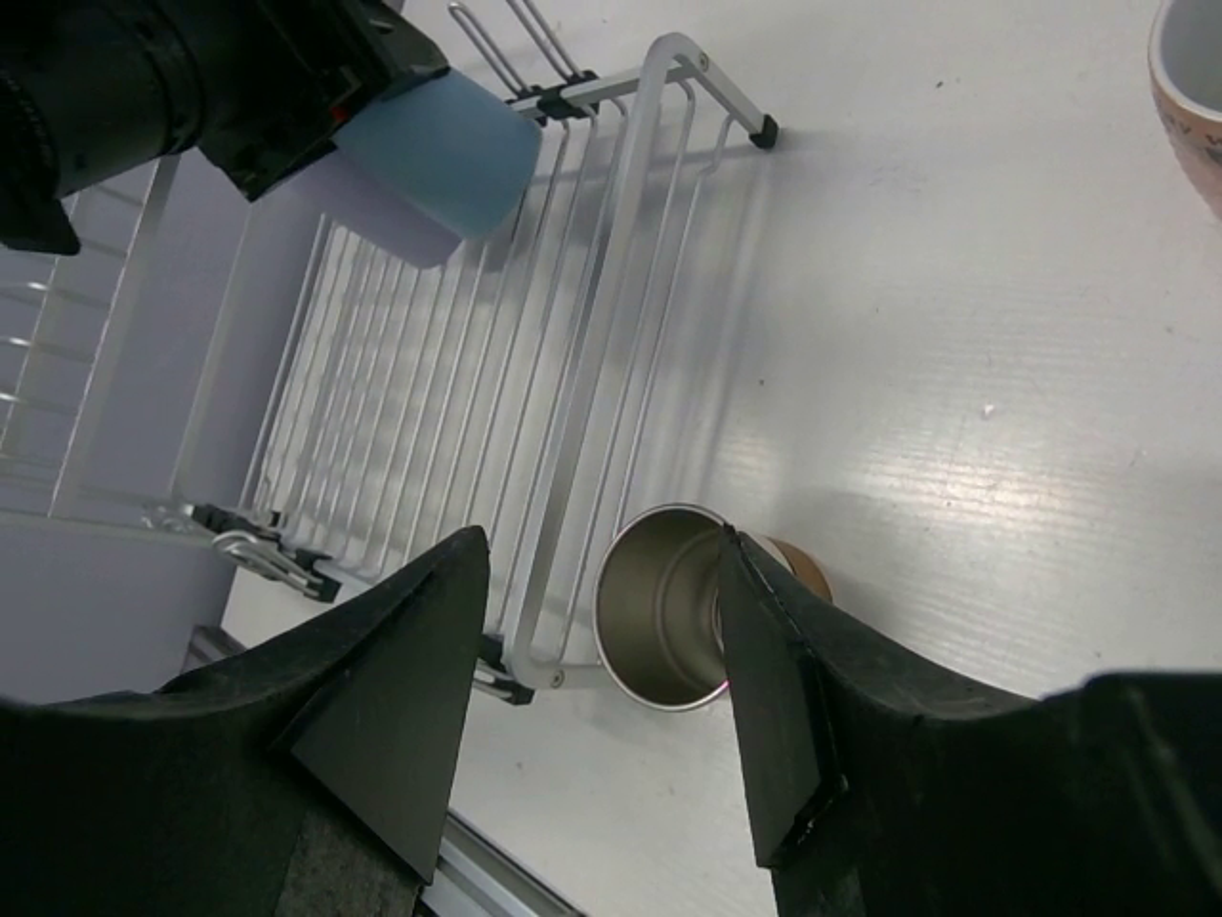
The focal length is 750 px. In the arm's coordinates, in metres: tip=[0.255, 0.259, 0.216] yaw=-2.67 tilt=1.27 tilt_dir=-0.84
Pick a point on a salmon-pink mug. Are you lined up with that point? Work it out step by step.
Salmon-pink mug: at (1186, 39)
Where the gripper would land if lowered vertically: (943, 618)
Error right in the picture ≈ 0.113 m
Error up in the picture ≈ 0.154 m
Picture right, in the arm's axes = (cos(yaw), sin(yaw)) = (cos(-2.67), sin(-2.67)) = (-0.891, -0.454)
Picture up, in the arm's axes = (-sin(yaw), cos(yaw)) = (0.454, -0.891)
Move = error right × picture right + error up × picture up = 0.113 × (-0.891, -0.454) + 0.154 × (0.454, -0.891) = (-0.031, -0.189) m
Target = tip + move = (0.255, 0.259) + (-0.031, -0.189) = (0.224, 0.070) m
Length of the move = √((-0.031)² + (-0.189)²) = 0.192 m
Lined up (within 0.02 m)? 0.192 ≥ 0.02, so no
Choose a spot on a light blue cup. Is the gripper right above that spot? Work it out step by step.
Light blue cup: at (443, 144)
Where the gripper would land if lowered vertically: (943, 618)
Error right in the picture ≈ -0.173 m
Error up in the picture ≈ 0.233 m
Picture right, in the arm's axes = (cos(yaw), sin(yaw)) = (cos(-2.67), sin(-2.67)) = (-0.891, -0.454)
Picture up, in the arm's axes = (-sin(yaw), cos(yaw)) = (0.454, -0.891)
Move = error right × picture right + error up × picture up = -0.173 × (-0.891, -0.454) + 0.233 × (0.454, -0.891) = (0.260, -0.129) m
Target = tip + move = (0.255, 0.259) + (0.260, -0.129) = (0.515, 0.130) m
Length of the move = √(0.260² + (-0.129)²) = 0.290 m
Lined up (within 0.02 m)? 0.290 ≥ 0.02, so no
